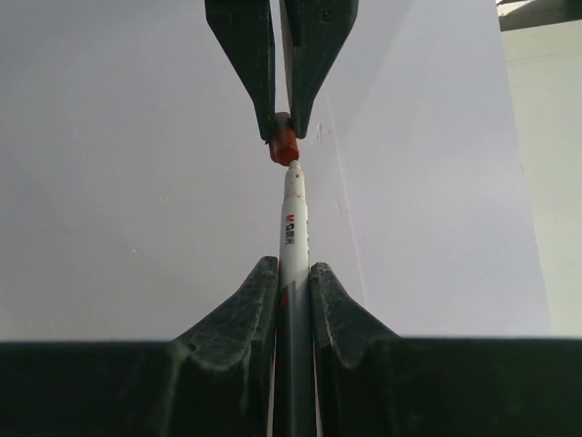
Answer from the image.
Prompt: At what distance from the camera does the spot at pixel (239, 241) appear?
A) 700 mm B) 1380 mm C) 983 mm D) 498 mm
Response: A

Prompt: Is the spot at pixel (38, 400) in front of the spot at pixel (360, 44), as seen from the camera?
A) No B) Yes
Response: B

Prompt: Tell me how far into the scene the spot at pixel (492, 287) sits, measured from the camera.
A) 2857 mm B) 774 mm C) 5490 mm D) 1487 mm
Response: B

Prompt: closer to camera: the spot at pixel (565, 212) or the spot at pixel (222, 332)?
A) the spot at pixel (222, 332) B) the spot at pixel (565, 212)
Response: A

